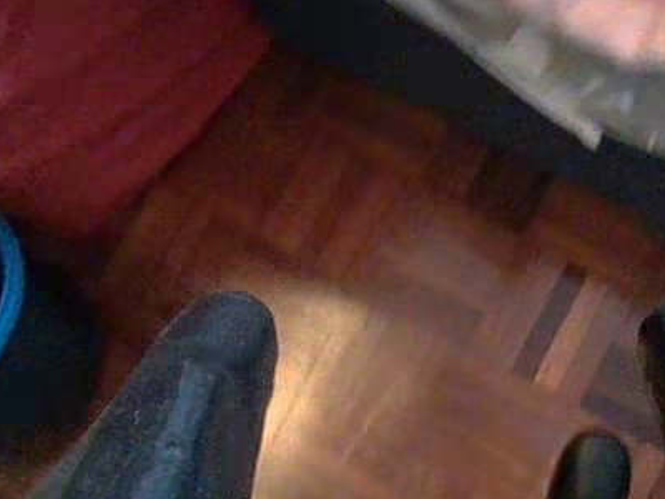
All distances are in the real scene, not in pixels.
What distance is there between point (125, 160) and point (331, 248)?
218mm

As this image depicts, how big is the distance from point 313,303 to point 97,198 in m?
0.236

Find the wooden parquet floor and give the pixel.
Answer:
[408,393]

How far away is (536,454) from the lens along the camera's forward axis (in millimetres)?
631

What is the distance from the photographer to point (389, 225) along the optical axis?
69.8 cm

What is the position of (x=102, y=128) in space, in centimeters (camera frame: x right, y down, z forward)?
(-20.0, -10.5, 62.0)

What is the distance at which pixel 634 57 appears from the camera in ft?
1.033

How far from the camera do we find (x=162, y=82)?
25.36 inches

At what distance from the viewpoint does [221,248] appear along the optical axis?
723 mm

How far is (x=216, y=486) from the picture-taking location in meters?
0.069

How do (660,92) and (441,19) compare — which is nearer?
(660,92)

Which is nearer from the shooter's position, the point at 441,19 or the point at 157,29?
the point at 441,19

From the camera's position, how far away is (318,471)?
25.93 inches

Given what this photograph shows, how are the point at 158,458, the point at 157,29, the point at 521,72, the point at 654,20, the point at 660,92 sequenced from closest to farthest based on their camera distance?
the point at 158,458 → the point at 654,20 → the point at 660,92 → the point at 521,72 → the point at 157,29

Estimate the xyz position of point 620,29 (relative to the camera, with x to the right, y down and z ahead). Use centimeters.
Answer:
(13.9, -10.7, 31.4)

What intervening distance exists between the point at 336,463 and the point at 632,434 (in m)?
0.294

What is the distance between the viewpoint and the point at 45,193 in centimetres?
62.9

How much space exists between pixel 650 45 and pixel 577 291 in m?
0.386
